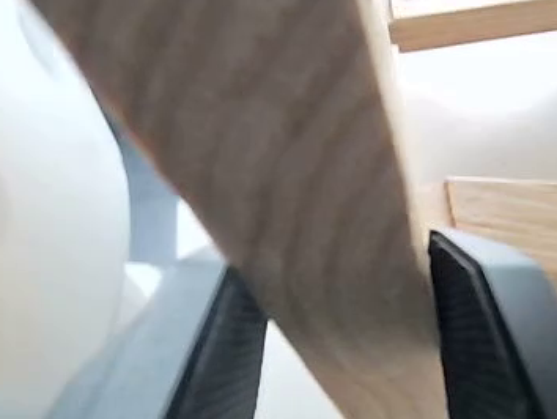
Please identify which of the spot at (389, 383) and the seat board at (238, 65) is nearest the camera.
seat board at (238, 65)
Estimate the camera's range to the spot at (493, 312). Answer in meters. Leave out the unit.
0.060
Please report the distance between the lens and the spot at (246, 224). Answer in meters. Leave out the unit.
0.068
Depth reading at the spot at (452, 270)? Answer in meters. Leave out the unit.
0.072
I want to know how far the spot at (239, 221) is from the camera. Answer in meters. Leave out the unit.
0.068
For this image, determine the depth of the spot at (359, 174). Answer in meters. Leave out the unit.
0.063
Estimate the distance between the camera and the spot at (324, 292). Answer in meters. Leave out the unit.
0.075
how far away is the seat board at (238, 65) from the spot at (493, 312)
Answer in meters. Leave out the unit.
0.045
